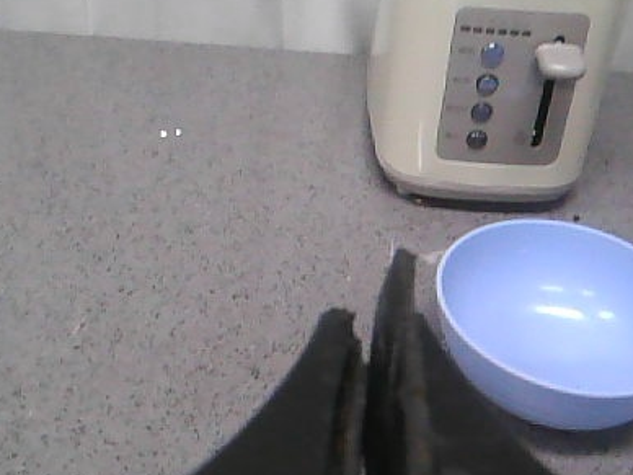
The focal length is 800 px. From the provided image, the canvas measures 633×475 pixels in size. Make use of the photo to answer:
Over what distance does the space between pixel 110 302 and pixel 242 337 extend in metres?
0.081

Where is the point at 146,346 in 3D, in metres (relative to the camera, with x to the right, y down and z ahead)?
(-0.091, 0.058, 0.446)

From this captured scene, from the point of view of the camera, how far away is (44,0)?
752 millimetres

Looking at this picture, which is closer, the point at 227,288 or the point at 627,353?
the point at 627,353

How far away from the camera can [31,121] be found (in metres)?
0.637

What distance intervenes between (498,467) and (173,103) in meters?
0.624

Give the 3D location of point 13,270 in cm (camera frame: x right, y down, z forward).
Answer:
(-17.8, 1.8, 49.3)

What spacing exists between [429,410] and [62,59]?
0.705 metres

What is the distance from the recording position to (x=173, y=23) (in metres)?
0.762

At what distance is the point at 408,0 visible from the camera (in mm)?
482

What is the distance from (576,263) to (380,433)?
0.379 m

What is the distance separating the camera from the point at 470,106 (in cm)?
50.3

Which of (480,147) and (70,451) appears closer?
(70,451)

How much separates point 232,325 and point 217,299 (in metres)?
0.024

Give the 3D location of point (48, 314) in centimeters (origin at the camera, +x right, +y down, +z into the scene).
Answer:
(-14.8, 4.2, 46.4)

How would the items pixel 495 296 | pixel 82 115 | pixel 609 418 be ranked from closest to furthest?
pixel 609 418, pixel 495 296, pixel 82 115

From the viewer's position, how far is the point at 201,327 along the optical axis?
458 mm

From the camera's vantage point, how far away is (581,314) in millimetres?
451

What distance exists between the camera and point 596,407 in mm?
358

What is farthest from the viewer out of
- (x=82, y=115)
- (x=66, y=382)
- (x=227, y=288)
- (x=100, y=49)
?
(x=100, y=49)

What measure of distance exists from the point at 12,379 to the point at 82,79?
0.347 meters

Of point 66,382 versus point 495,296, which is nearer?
point 66,382

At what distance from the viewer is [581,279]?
45.4 cm
